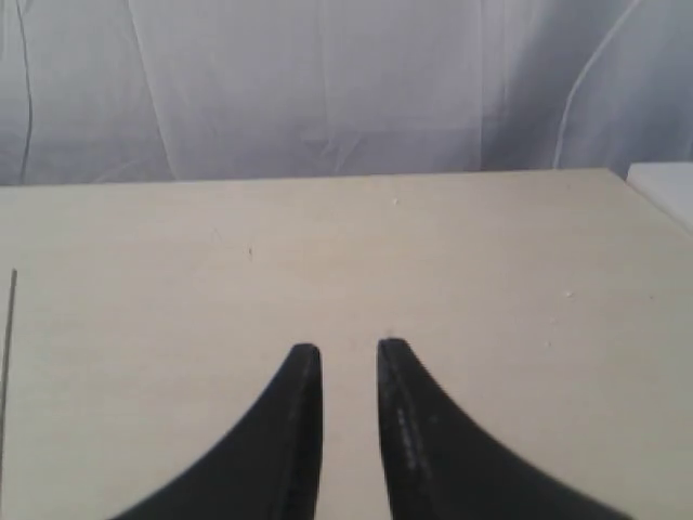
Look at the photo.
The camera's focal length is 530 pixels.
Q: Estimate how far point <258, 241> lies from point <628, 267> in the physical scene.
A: 14.7 in.
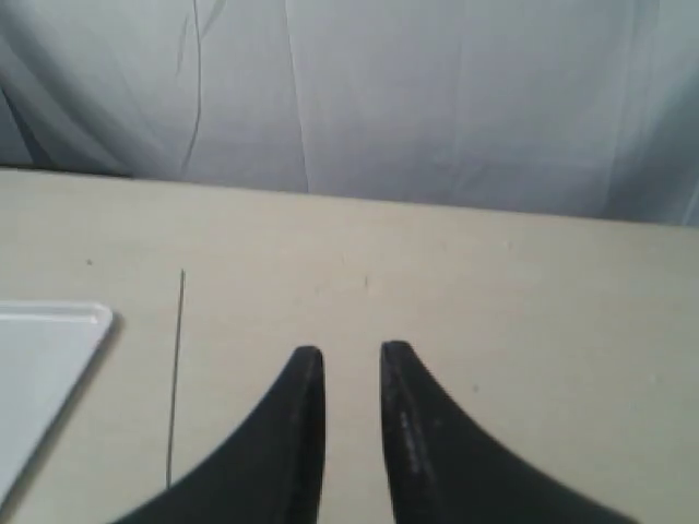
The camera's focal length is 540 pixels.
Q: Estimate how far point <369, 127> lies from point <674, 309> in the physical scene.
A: 19.6 in.
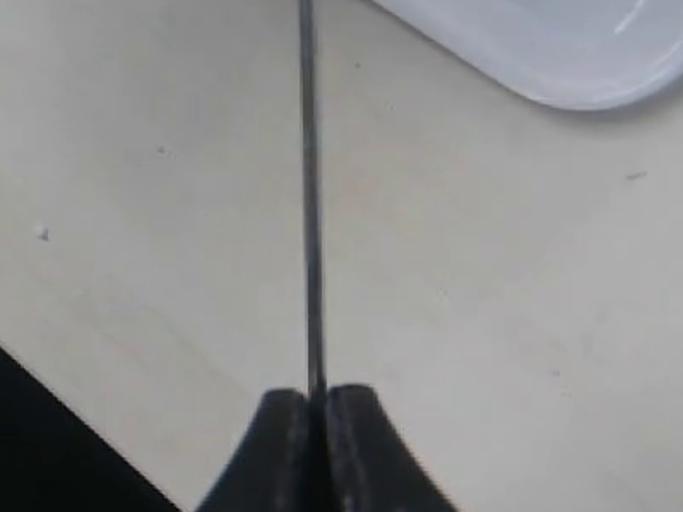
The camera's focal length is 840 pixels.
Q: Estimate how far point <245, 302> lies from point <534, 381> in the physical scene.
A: 3.3 in.
